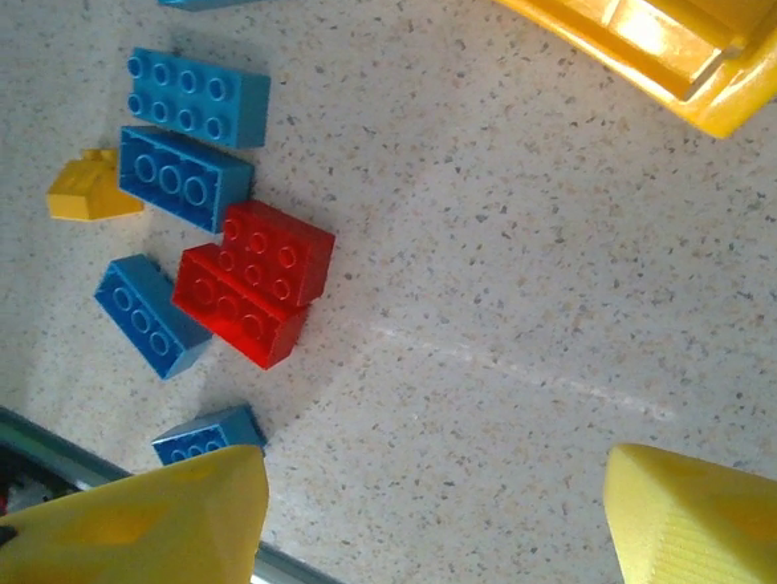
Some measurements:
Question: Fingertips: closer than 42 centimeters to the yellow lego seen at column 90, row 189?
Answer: yes

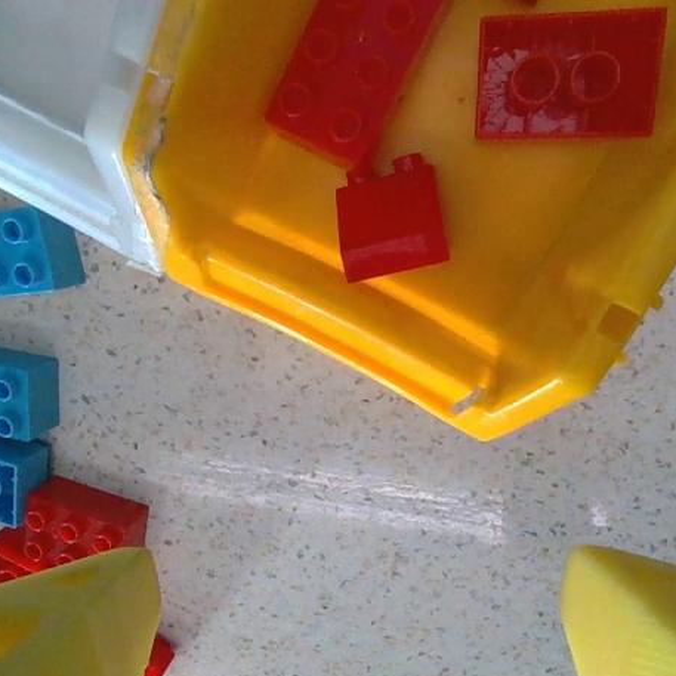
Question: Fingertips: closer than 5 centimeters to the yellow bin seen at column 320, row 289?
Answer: no

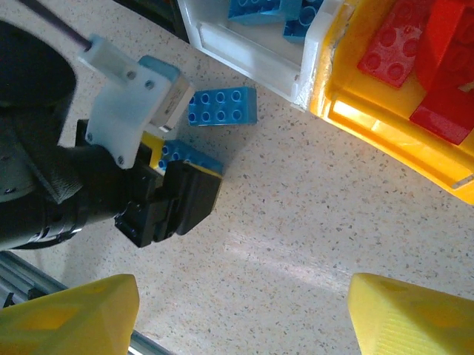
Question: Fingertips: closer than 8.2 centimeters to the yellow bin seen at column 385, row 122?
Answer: no

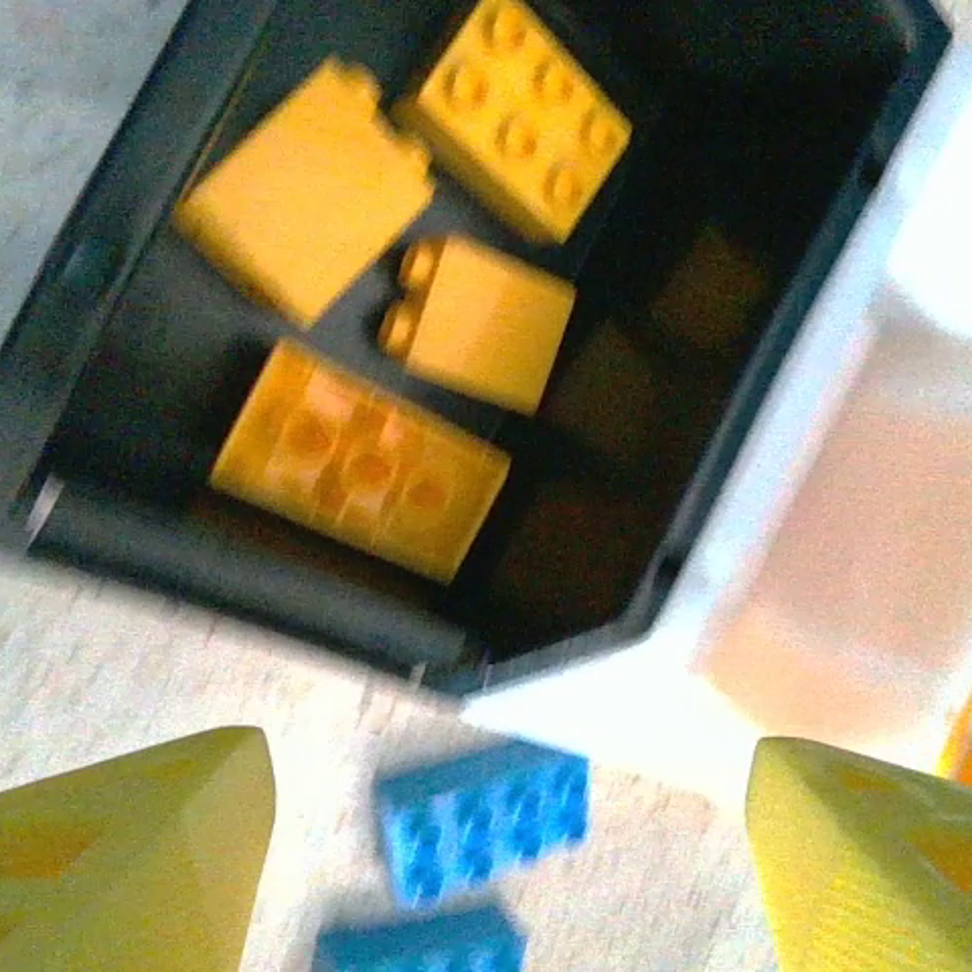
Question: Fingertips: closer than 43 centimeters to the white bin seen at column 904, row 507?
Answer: yes

